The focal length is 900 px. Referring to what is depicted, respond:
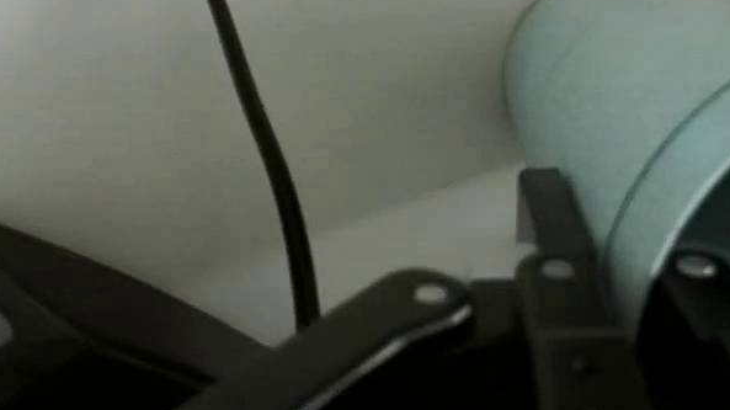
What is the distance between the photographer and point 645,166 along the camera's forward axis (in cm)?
13.9

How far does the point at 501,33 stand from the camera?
259 mm

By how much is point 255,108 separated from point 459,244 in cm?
8.4

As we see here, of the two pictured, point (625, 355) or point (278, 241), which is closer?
point (625, 355)

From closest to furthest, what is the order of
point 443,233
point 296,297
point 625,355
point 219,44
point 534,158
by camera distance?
point 625,355 → point 534,158 → point 219,44 → point 296,297 → point 443,233

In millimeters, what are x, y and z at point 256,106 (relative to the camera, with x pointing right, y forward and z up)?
(-28, 238, 26)

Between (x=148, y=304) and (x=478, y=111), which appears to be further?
(x=478, y=111)

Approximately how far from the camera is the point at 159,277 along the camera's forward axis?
0.25 meters

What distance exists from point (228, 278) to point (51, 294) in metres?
0.06

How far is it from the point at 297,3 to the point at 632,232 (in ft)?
0.41

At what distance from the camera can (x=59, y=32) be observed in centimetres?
21.5

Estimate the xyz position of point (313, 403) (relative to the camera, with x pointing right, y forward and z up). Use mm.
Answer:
(-5, 100, -21)

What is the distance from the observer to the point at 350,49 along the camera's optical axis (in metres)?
0.24

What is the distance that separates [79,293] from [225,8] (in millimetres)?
77

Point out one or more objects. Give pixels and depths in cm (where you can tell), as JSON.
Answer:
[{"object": "pale teal cup", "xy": [605, 58], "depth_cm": 18.1}, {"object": "black cord", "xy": [224, 8]}]

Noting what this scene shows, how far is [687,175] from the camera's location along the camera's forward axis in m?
0.13

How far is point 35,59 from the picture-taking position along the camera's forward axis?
215mm

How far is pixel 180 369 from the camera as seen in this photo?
0.721 ft
